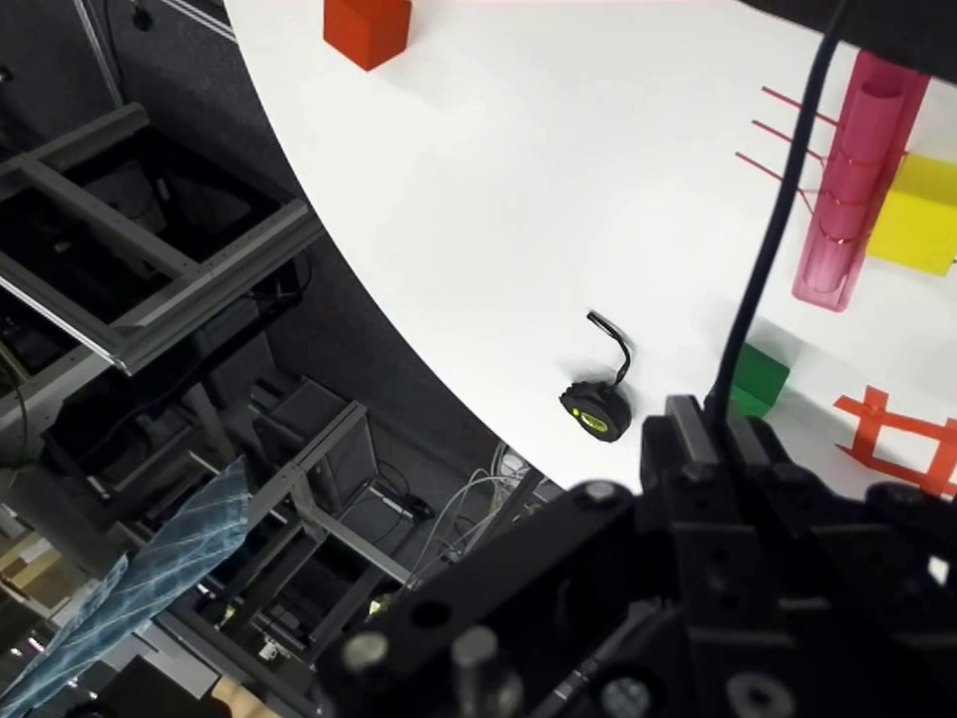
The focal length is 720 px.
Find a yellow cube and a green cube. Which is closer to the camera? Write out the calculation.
Yellow cube: at (935, 190), depth: about 44.4 cm
Green cube: at (763, 372), depth: about 65.7 cm
Comparison: 44.4 < 65.7
Closer to the camera: yellow cube
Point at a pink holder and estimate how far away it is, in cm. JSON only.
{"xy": [886, 86], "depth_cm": 44.2}
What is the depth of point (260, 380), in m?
4.845
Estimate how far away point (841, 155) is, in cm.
47.5
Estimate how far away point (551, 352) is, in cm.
88.3
